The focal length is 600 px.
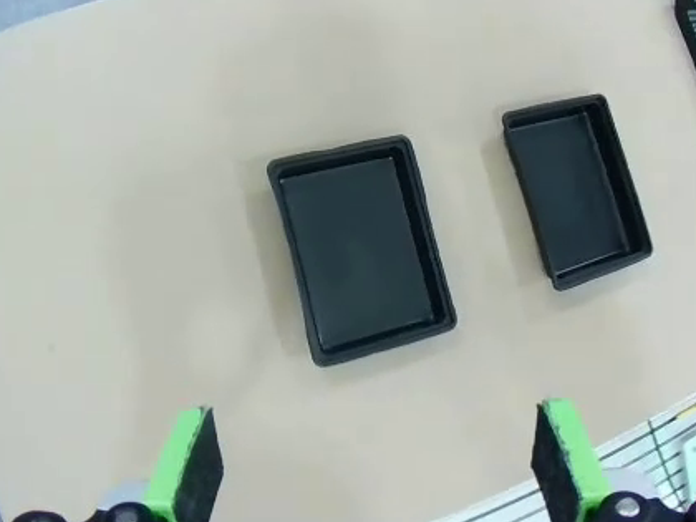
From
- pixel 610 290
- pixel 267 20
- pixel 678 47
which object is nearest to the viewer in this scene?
pixel 267 20

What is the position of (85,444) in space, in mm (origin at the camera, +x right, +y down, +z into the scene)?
(-246, 173, 504)

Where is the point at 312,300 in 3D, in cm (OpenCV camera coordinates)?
(-3.3, 3.7, 55.1)

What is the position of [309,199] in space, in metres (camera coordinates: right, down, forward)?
(-0.037, -0.058, 0.559)

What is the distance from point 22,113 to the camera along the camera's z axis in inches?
20.07

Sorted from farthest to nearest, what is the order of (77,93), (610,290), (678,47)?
(678,47), (610,290), (77,93)

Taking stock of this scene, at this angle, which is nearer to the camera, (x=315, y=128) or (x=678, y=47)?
(x=315, y=128)

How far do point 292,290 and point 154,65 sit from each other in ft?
0.842

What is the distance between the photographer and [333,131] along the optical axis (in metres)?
0.569

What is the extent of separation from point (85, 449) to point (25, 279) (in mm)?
168

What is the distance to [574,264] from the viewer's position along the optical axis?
61.2 cm

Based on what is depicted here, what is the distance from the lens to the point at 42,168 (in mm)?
511

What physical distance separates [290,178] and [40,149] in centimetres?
24.6

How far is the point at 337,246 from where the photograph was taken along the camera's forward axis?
0.561 m

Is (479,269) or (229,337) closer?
(229,337)

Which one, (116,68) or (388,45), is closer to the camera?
(116,68)

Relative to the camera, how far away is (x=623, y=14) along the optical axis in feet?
2.142

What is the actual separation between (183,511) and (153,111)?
488 millimetres

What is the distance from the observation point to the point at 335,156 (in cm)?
54.1

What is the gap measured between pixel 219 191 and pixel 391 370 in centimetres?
23.5

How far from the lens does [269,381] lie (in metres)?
0.543

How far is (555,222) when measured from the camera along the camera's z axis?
2.006 feet

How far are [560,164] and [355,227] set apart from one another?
0.242m
